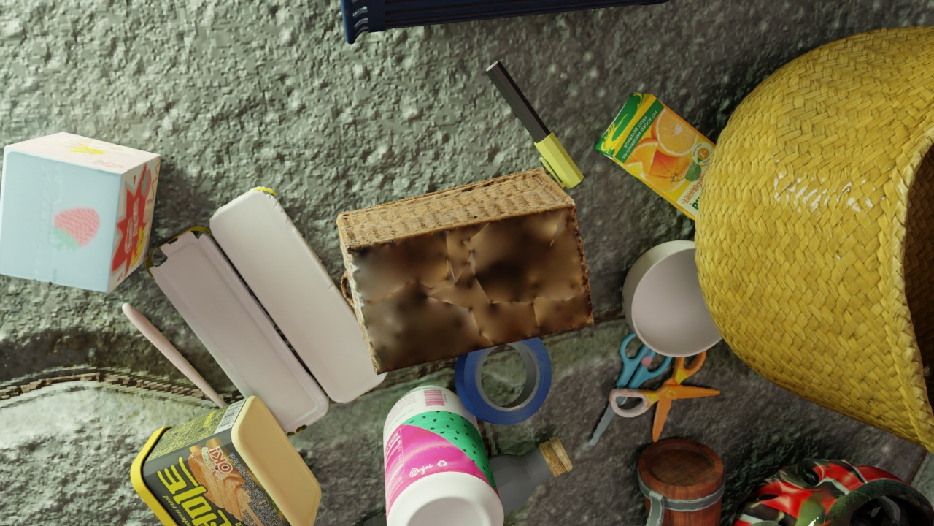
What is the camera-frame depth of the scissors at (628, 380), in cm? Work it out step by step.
Edges: (651, 349), (588, 445)
True size parallel to the image plane ≈ 11.3 cm
Apparent size = √((651 - 588)² + (445 - 349)²) = 115 px
Focal length ≈ 670 px
Depth = focal length · true size / apparent size = 670 · 11.3 / 115 = 65.8 cm
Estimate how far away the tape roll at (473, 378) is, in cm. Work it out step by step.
Edges: (455, 381), (551, 381)
True size parallel to the image plane ≈ 8.8 cm
Apparent size = 551 - 455 = 96 px
Depth = focal length · true size / apparent size = 670 · 8.8 / 96 = 61.4 cm
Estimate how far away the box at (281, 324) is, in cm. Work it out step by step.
Edges: (192, 226), (322, 417)
True size parallel to the image plane ≈ 20.3 cm
Apparent size = √((322 - 192)² + (417 - 226)²) = 231 px
Depth = focal length · true size / apparent size = 670 · 20.3 / 231 = 58.9 cm
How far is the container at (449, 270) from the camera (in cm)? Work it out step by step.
Edges: (344, 294), (582, 241)
True size parallel to the image plane ≈ 20.0 cm
Apparent size = √((582 - 344)² + (294 - 241)²) = 244 px
Depth = focal length · true size / apparent size = 670 · 20.0 / 244 = 54.9 cm
